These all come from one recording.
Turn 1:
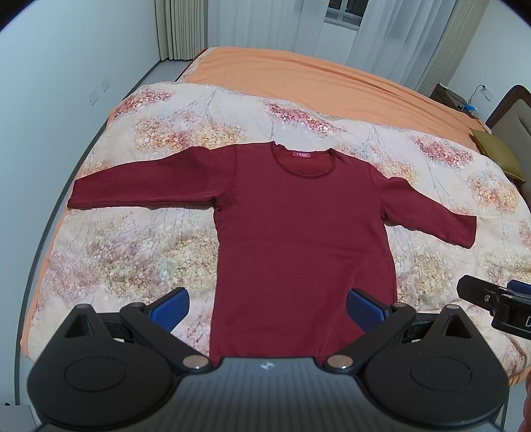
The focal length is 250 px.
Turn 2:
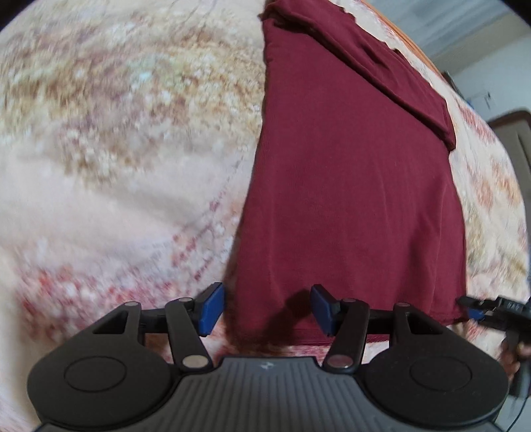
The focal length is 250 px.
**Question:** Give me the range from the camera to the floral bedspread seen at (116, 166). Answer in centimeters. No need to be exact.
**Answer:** 12 cm

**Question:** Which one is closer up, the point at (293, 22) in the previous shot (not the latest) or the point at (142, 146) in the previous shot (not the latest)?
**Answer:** The point at (142, 146) in the previous shot (not the latest)

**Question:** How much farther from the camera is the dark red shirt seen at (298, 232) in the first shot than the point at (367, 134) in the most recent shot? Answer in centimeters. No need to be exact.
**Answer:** 29 cm

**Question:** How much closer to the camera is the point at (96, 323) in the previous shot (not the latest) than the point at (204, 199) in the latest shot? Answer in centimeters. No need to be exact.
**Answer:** 8 cm

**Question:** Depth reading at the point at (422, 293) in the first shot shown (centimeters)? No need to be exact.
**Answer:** 50 cm

